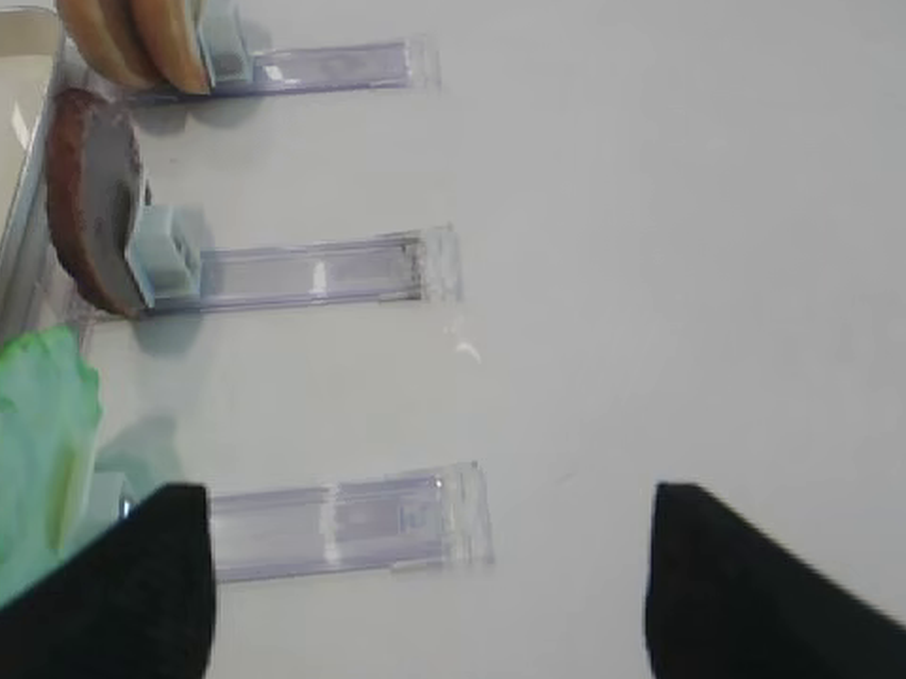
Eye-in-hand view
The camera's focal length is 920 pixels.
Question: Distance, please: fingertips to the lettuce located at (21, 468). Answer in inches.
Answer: 7.6 in

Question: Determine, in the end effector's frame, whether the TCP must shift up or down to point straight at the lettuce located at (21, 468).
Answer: down

